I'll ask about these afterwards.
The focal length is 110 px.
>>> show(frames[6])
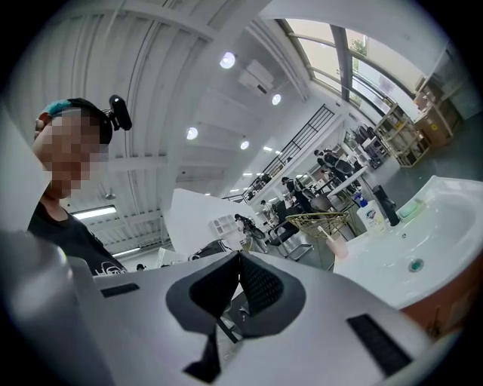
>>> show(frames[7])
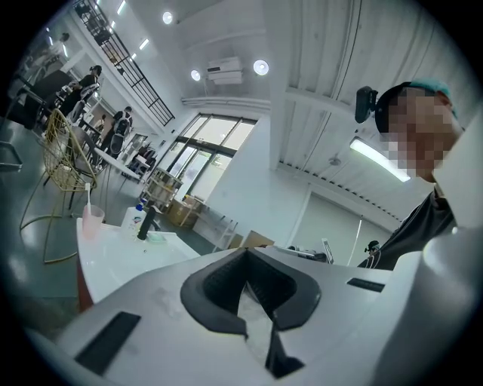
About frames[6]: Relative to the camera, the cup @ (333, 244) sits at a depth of 1.2 ft.
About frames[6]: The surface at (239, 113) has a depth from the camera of 15.3 ft.
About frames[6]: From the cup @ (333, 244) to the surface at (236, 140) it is 21.3 ft.
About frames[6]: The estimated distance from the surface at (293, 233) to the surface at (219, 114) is 16.9 ft.
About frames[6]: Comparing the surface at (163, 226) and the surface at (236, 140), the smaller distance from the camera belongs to the surface at (163, 226).
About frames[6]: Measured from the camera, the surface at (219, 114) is 14.1 ft away.
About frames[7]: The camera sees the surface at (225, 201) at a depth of 9.3 ft.
